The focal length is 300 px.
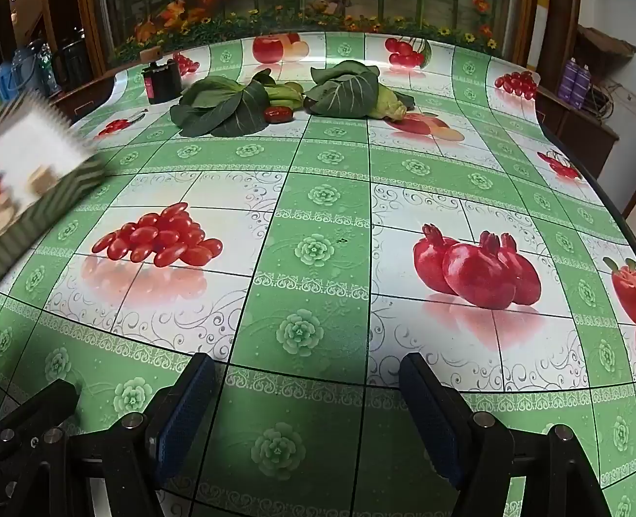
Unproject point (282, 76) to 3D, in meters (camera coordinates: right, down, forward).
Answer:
(-0.050, -0.276, 0.395)

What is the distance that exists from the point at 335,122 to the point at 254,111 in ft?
0.267

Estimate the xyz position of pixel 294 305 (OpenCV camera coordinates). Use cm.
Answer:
(-1.1, 2.2, 13.9)

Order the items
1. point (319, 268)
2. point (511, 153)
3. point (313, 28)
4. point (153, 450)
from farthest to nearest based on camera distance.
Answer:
1. point (313, 28)
2. point (511, 153)
3. point (319, 268)
4. point (153, 450)

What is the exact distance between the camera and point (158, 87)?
0.343 metres

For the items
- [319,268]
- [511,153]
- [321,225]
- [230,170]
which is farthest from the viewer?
[511,153]

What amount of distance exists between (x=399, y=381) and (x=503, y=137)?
34.5cm

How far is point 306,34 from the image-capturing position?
14.63 inches

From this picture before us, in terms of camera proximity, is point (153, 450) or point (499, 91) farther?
point (499, 91)

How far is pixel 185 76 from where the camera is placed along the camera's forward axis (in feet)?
1.369

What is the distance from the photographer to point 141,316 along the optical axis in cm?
13.1

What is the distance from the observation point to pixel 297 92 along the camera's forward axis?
0.286 metres

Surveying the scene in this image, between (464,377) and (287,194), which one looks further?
(287,194)

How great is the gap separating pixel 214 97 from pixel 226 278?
220 mm

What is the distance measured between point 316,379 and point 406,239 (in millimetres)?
97

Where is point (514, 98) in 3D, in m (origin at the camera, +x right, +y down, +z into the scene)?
(0.318, -0.263, 0.359)

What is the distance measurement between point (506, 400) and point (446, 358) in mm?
38

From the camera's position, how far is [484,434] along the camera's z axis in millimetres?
61

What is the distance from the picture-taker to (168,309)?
0.440 feet

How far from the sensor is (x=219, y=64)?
0.412 m

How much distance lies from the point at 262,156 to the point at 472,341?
0.642 ft

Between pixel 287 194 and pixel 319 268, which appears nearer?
pixel 319 268

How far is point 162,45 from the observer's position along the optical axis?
89.8cm
